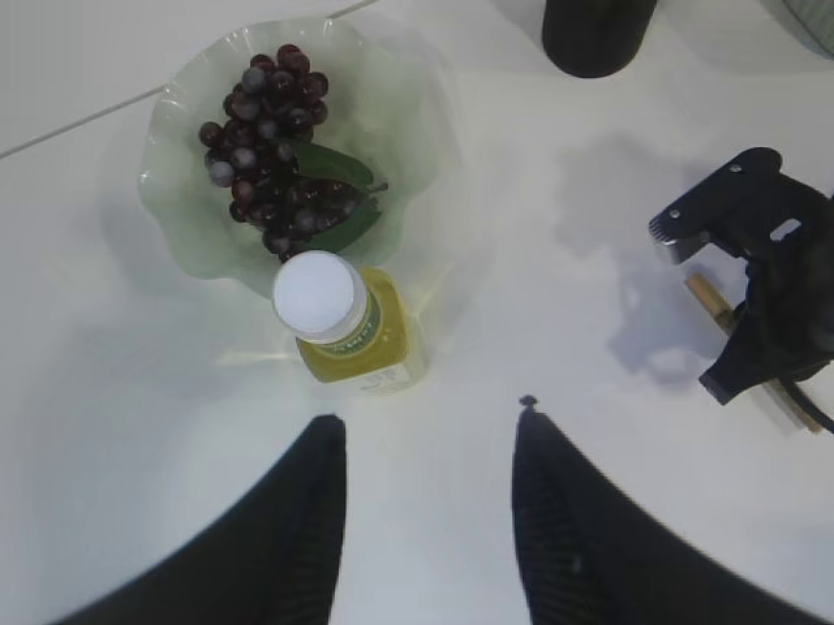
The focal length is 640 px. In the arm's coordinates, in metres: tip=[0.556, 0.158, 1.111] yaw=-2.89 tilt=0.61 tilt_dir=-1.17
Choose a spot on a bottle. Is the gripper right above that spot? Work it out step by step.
Bottle: at (345, 318)
Where the gripper would land: (471, 451)
Gap right in the image ≈ -0.050 m
Gap up in the image ≈ 0.057 m
Image right, in the arm's axes = (cos(yaw), sin(yaw)) = (cos(-2.89), sin(-2.89)) = (-0.969, -0.249)
Image up, in the arm's axes = (-sin(yaw), cos(yaw)) = (0.249, -0.969)
Move = gap right · image right + gap up · image up = -0.050 · (-0.969, -0.249) + 0.057 · (0.249, -0.969) = (0.063, -0.043) m
New position = tip + move = (0.556, 0.158) + (0.063, -0.043) = (0.619, 0.115) m
Length of the move = √(0.063² + (-0.043)²) = 0.076 m
Lined up (within 0.02 m)? 0.076 ≥ 0.02, so no
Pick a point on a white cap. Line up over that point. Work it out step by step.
White cap: at (319, 293)
Where the gripper would land: (471, 451)
Gap right in the image ≈ -0.062 m
Gap up in the image ≈ 0.068 m
Image right, in the arm's axes = (cos(yaw), sin(yaw)) = (cos(-2.89), sin(-2.89)) = (-0.969, -0.249)
Image up, in the arm's axes = (-sin(yaw), cos(yaw)) = (0.249, -0.969)
Move = gap right · image right + gap up · image up = -0.062 · (-0.969, -0.249) + 0.068 · (0.249, -0.969) = (0.077, -0.050) m
New position = tip + move = (0.556, 0.158) + (0.077, -0.050) = (0.633, 0.108) m
Length of the move = √(0.077² + (-0.050)²) = 0.092 m
Lined up already (within 0.02 m)? 0.092 ≥ 0.02, so no
